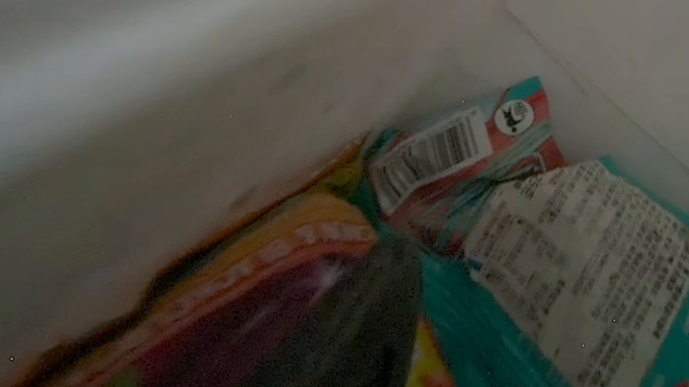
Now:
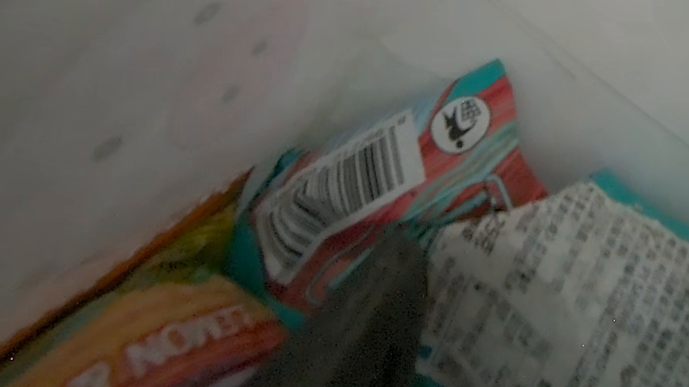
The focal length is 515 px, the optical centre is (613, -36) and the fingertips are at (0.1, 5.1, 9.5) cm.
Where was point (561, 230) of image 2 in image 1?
[577, 186]
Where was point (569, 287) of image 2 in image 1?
[581, 221]
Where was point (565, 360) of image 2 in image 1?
[575, 267]
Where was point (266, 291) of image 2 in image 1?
[378, 217]
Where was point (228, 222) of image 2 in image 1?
[357, 170]
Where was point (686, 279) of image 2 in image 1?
[653, 224]
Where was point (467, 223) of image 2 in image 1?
[518, 180]
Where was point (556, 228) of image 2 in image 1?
[574, 185]
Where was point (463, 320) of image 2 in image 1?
[507, 244]
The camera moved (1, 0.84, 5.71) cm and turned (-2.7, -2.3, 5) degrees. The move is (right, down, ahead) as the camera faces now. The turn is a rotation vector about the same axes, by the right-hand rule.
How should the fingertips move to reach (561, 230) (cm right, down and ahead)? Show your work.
Same point in image 1: (577, 186)
Lens distortion: small, but non-square pixels can throw off triangulation
Depth ≈ 9.1 cm
Right of the camera ≈ -0.9 cm
Down from the camera ≈ 4.4 cm
From the fingertips = (right, down, depth) − fingertips = (-0.9, 4.4, 9.1) − (0.1, 5.1, 9.5) = (-1.0, -0.7, -0.4) cm
Between the fingers? yes
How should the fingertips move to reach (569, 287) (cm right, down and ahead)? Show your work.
Same point in image 1: (581, 221)
Lens distortion: small
With the camera's turn undone = (581, 221) rotated by (2.7, 2.3, -5) degrees = (623, 192)
Disparity in y = 192 − 287 = -95 px
Pixels from centre = 192 − (-36) = 228 px
Depth = (focal length × move down − pixels from centre × move ahead) ÷ disparity = (515 × 0.84 − 228 × 5.71) ÷ (-95) = (432.6 − 1301.88) ÷ (-95) = -869.28 ÷ (-95) = 9.2 cm
Right of the camera ≈ -0.8 cm
Down from the camera ≈ 5.3 cm
From the fingertips = (right, down, depth) − fingertips = (-0.8, 5.3, 9.2) − (0.1, 5.1, 9.5) = (-0.9, 0.2, -0.3) cm
Between the fingers? yes
